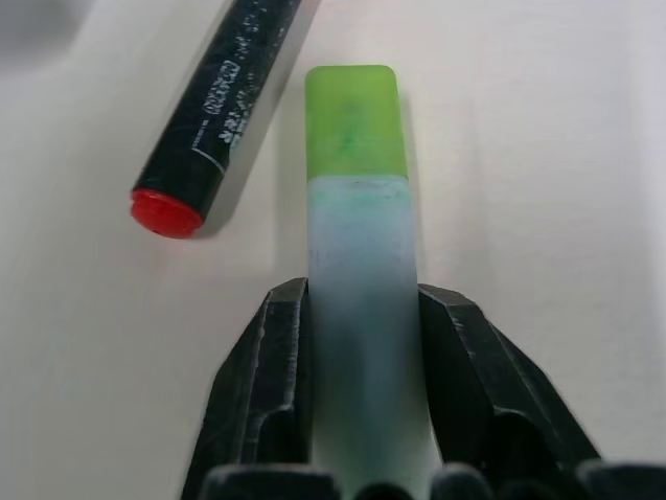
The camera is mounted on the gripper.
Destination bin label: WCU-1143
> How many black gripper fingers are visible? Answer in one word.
Two
> depth from camera for the highlighter at x=359, y=260
Use millimeters.
86 millimeters
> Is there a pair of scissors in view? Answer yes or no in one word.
No
> Depth-wise, the spot at pixel x=187, y=285 or the spot at pixel x=269, y=300: which comes first?
the spot at pixel x=269, y=300
> Estimate the distance that separates the spot at pixel x=474, y=182 and the highlighter at x=359, y=260. Use millimeters.
49 millimeters
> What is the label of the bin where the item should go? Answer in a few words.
WCU-1143
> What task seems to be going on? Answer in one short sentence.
A gripper is grasping or picking up a pen-like object from a pale surface.
